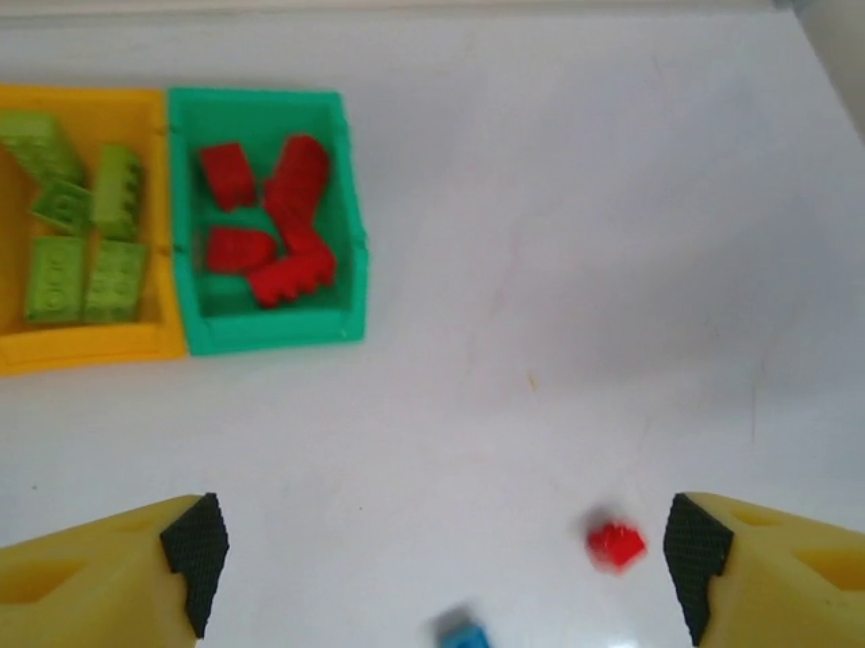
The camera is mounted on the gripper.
In this shot, which object is closer to the gripper's fingertips, the green container at (223, 320) or the lime green lego at (56, 289)? Return JSON. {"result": "green container"}
Gripper needs to line up with the lime brick at (118, 188). Right or left? Return JSON. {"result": "left"}
Advancing 800 mm: do the gripper fingertips pass the lime brick at (118, 188)? Return JSON. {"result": true}
If someone slid the lime green lego at (56, 289) over to the lime brick at (118, 188), would it travel up or down in the frame? Return JSON. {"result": "up"}
